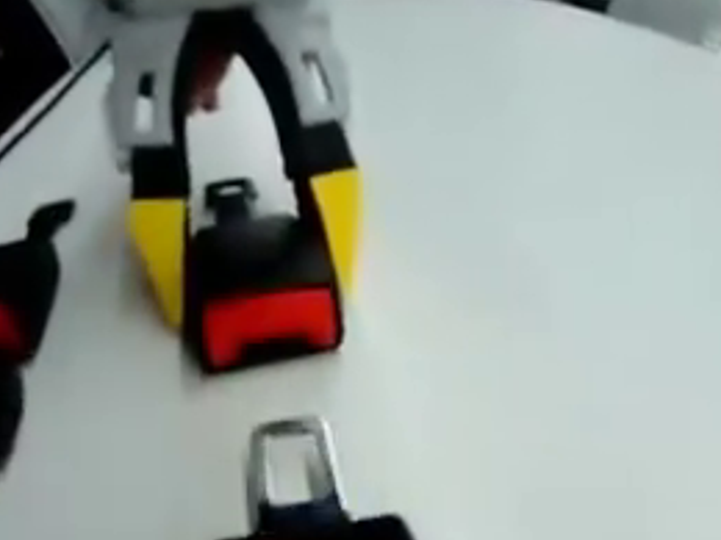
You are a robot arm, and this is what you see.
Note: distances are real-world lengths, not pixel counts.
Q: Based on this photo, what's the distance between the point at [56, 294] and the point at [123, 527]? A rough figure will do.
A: approx. 141 mm
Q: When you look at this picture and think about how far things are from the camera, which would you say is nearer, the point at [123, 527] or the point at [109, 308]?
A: the point at [123, 527]
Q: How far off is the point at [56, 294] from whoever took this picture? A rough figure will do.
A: approx. 243 mm
